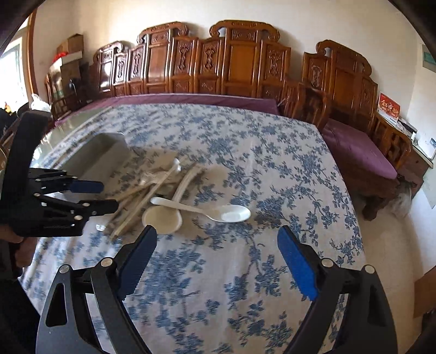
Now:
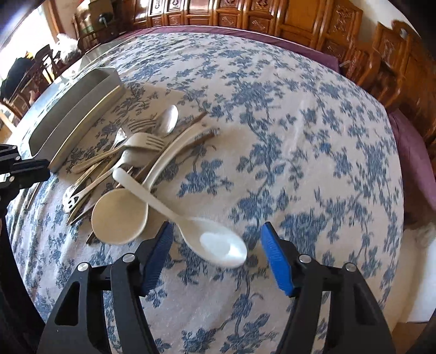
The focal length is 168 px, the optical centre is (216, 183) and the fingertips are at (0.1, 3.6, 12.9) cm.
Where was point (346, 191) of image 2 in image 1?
[291, 183]
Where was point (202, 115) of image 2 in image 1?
[194, 163]
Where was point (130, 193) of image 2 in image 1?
[166, 207]
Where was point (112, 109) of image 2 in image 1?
[123, 165]
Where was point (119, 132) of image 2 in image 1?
[142, 177]
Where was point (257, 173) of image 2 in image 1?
[235, 186]
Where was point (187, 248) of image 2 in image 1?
[211, 228]
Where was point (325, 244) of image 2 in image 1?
[288, 210]
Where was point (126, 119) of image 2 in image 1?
[140, 170]
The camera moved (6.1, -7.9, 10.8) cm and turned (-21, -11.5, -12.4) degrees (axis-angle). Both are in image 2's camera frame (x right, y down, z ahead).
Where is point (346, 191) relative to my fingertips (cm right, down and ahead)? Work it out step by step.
Same point in image 1: (291, 183)
Lens distortion: large, but it has little effect on this depth
Without the rotation = (291, 183) rotated by (21, 11.5, 12.4) degrees = (347, 139)
Parallax in y = 139 − 191 = -52 px
Pixels from centre = 139 − 183 = -44 px
Depth = (focal length × move down − pixels from centre × move ahead) ÷ parallax = (168 × (-7.9) − (-44) × 10.8) ÷ (-52) = (-1327.2 − (-475.2)) ÷ (-52) = -852 ÷ (-52) = 16.4 cm
Right of the camera ≈ 16.1 cm
Down from the camera ≈ 1.0 cm
Offset = (right, down, depth) − fingertips = (16.1, 1.0, 16.4) − (0.1, 3.6, 12.9) = (16.0, -2.6, 3.5) cm
Would closing now pinch that exact spot? no
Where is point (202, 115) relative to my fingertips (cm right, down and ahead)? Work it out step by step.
Same point in image 1: (194, 163)
Lens distortion: small
Without the rotation = (194, 163) rotated by (21, 11.5, 12.4) degrees = (240, 94)
Parallax in x = 240 − 202 = 38 px
Pixels from centre = 240 − 216 = 24 px
Depth = (focal length × move right − pixels from centre × move ahead) ÷ parallax = (168 × 6.1 − 24 × 10.8) ÷ 38 = (1024.8 − 259.2) ÷ 38 = 765.6 ÷ 38 = 20.1 cm
Right of the camera ≈ -1.8 cm
Down from the camera ≈ -8.7 cm
Offset = (right, down, depth) − fingertips = (-1.8, -8.7, 20.1) − (0.1, 3.6, 12.9) = (-1.9, -12.3, 7.2) cm
Would closing now pinch that exact spot? no
